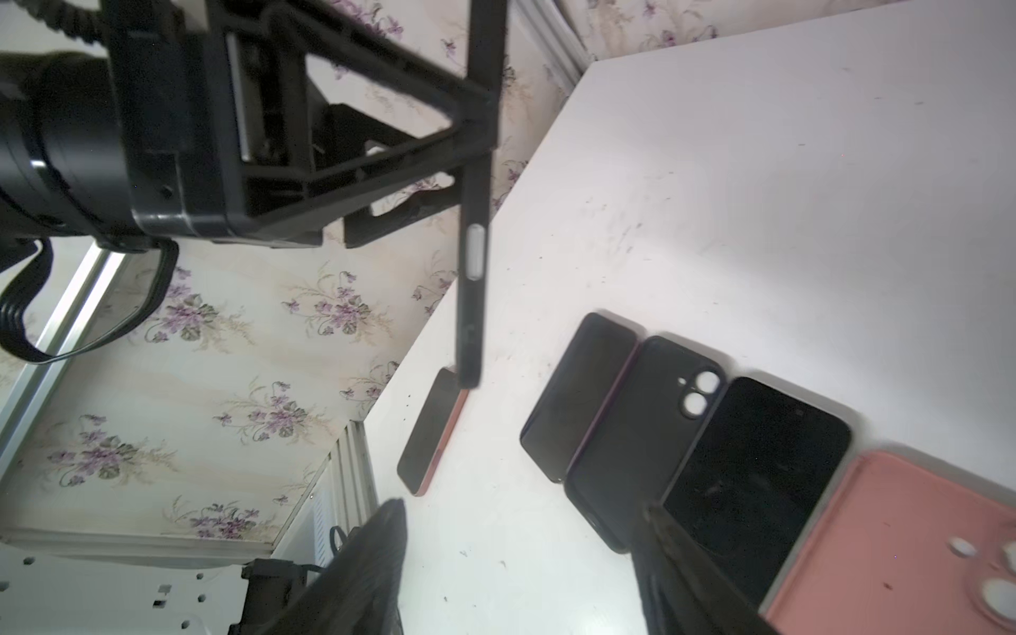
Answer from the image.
Could you tell me how long the dark phone case near column 629, row 459 is in the real world, in metres? Digits only.
Answer: 0.150
Grasp planning: width of the dark phone case near column 629, row 459, in metres? Digits only.
Answer: 0.067
Please identify which of the pink soft-rubber phone case near column 880, row 576 and the dark phone case near column 629, row 459 is nearest the camera.
Answer: pink soft-rubber phone case
